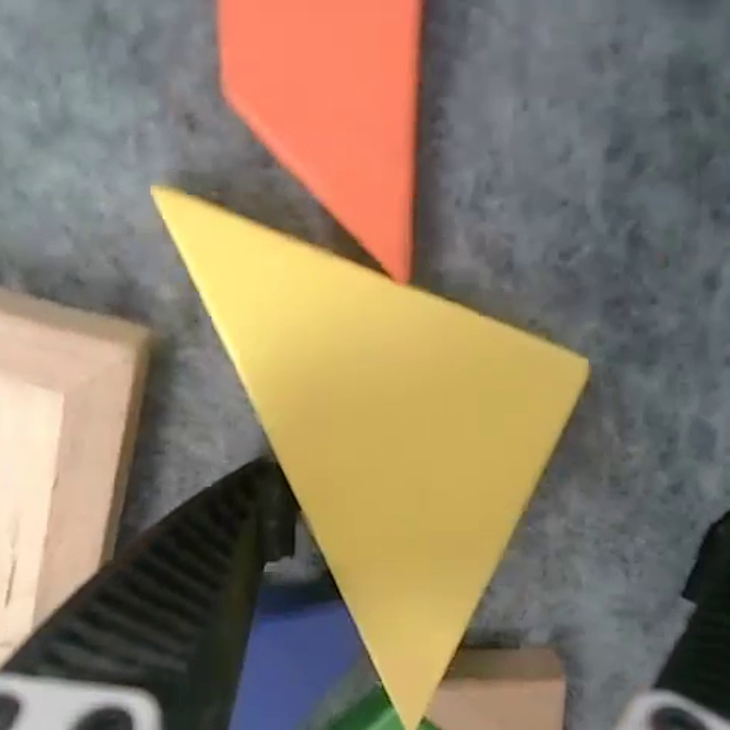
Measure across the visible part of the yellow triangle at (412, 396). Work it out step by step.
True size ≈ 4.3 cm
Edge pixels: (279, 460), (536, 339)
Size in pixels = √((536 - 279)² + (460 - 339)²) = 284 px
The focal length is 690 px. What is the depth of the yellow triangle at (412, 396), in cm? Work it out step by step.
Distance = focal length × true size / size in pixels = 690 × 4.3 / 284 = 10.4 cm
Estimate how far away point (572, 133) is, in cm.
10.2
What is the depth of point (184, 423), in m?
0.12
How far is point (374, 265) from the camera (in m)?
0.11
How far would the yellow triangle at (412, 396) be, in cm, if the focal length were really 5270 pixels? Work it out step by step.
Distance = focal length × true size / size in pixels = 5270 × 4.3 / 284 = 79.8 cm
